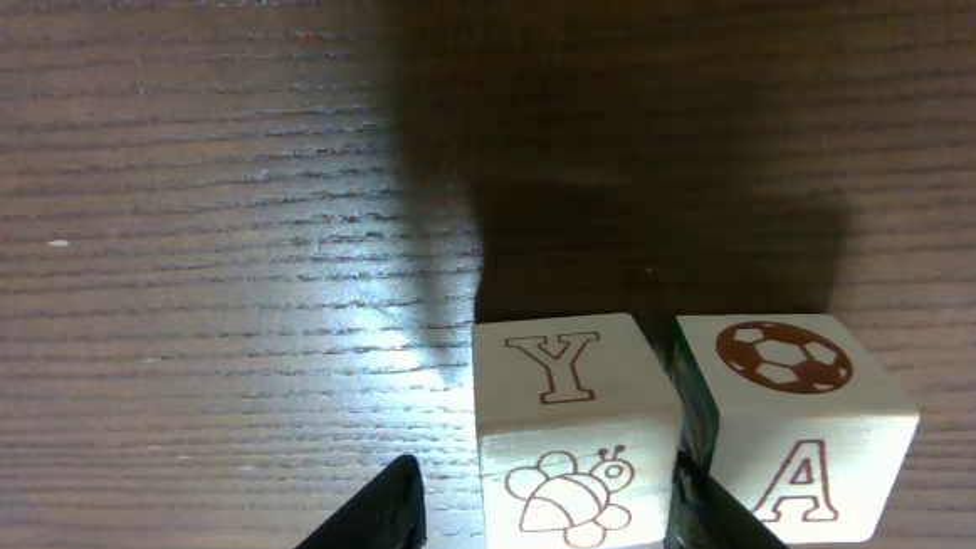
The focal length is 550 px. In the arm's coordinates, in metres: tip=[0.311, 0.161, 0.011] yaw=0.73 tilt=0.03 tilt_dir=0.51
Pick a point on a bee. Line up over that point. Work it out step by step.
Bee: at (565, 496)
Spot straight below the gripper: (531, 500)
Gap right in the image ≈ 0.005 m
Gap up in the image ≈ 0.008 m
Image right, in the arm's axes = (cos(yaw), sin(yaw)) = (cos(0.73), sin(0.73)) = (0.745, 0.667)
Image up, in the arm's axes = (-sin(yaw), cos(yaw)) = (-0.667, 0.745)
Move = gap right · image right + gap up · image up = 0.005 · (0.745, 0.667) + 0.008 · (-0.667, 0.745) = (-0.002, 0.009) m
Goal = tip + move = (0.311, 0.161) + (-0.002, 0.009) = (0.309, 0.170) m
Distance to move = √((-0.002)² + 0.009²) = 0.009 m
Lined up to begin with (within 0.02 m)? 0.009 < 0.02, so yes
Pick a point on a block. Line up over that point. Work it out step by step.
Block: at (577, 400)
Spot straight below the gripper: (531, 500)
Gap right in the image ≈ 0.007 m
Gap up in the image ≈ 0.022 m
Image right, in the arm's axes = (cos(yaw), sin(yaw)) = (cos(0.73), sin(0.73)) = (0.745, 0.667)
Image up, in the arm's axes = (-sin(yaw), cos(yaw)) = (-0.667, 0.745)
Move = gap right · image right + gap up · image up = 0.007 · (0.745, 0.667) + 0.022 · (-0.667, 0.745) = (-0.009, 0.021) m
Goal = tip + move = (0.311, 0.161) + (-0.009, 0.021) = (0.302, 0.182) m
Distance to move = √((-0.009)² + 0.021²) = 0.023 m
Lined up to begin with (within 0.02 m)? 0.023 ≥ 0.02, so no
